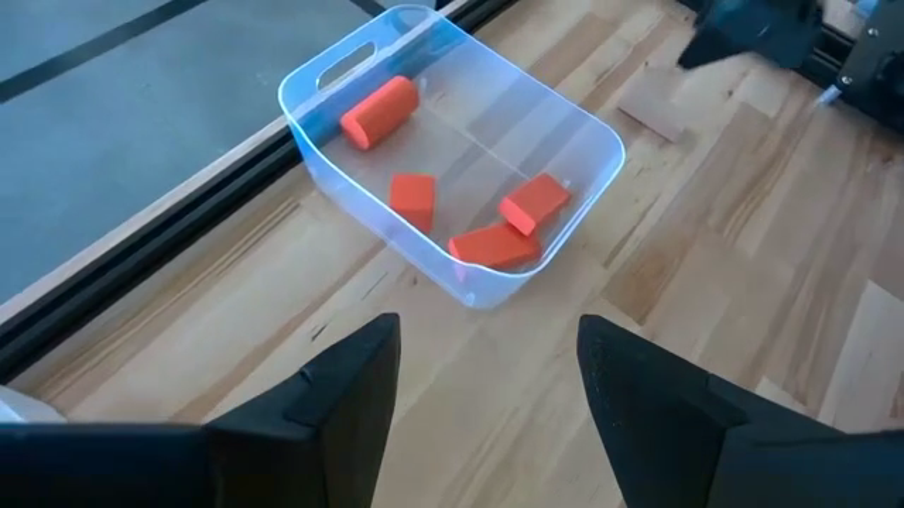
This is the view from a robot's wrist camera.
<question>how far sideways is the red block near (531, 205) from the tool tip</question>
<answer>0.043 m right</answer>
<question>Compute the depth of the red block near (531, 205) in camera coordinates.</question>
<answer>0.324 m</answer>
